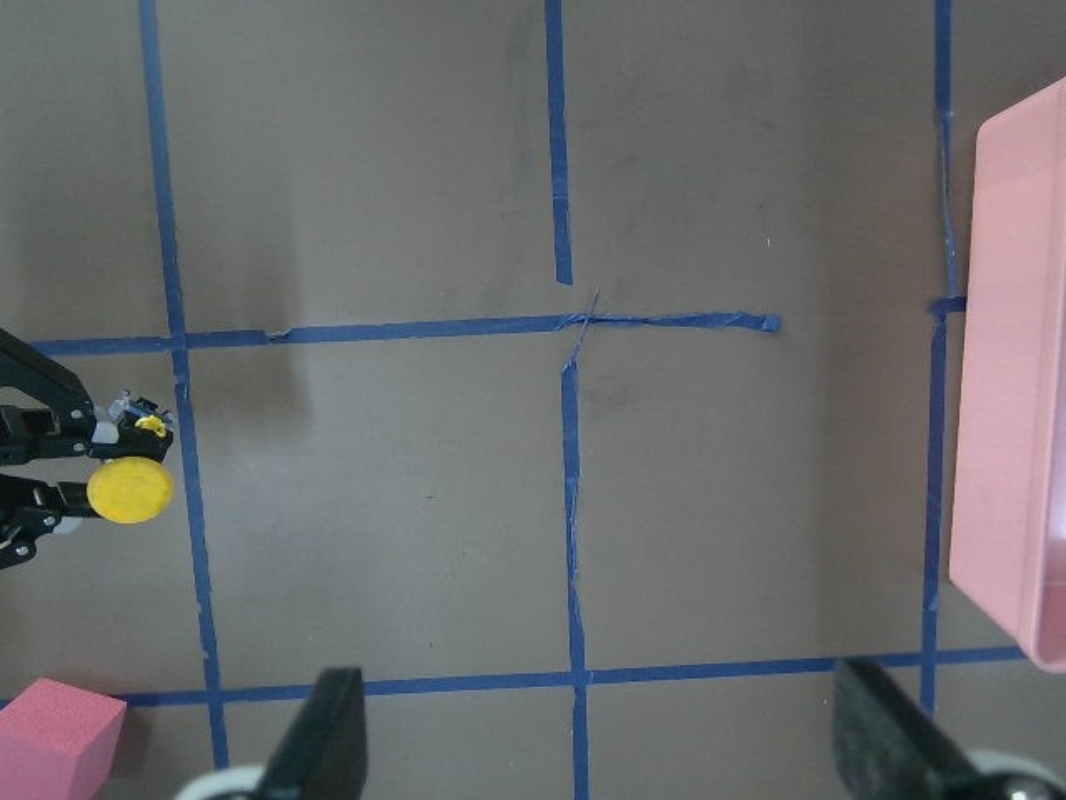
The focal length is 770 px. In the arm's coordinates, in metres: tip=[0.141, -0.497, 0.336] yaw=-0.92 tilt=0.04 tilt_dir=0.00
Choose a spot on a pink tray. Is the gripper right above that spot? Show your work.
Pink tray: pixel (1008, 532)
Where the gripper would land: (547, 455)
Offset right in the image ≈ 0.260 m
Offset up in the image ≈ -0.040 m
Image right, in the arm's axes = (cos(yaw), sin(yaw)) = (cos(-0.92), sin(-0.92)) = (0.606, -0.796)
Image up, in the arm's axes = (-sin(yaw), cos(yaw)) = (0.796, 0.606)
Move = offset right * image right + offset up * image up = 0.260 * (0.606, -0.796) + (-0.040) * (0.796, 0.606) = (0.126, -0.231) m
New position = tip + move = (0.141, -0.497) + (0.126, -0.231) = (0.267, -0.728) m
Distance to move = sqrt(0.126^2 + (-0.231)^2) = 0.263 m
Lined up (within 0.02 m)? 0.263 >= 0.02, so no
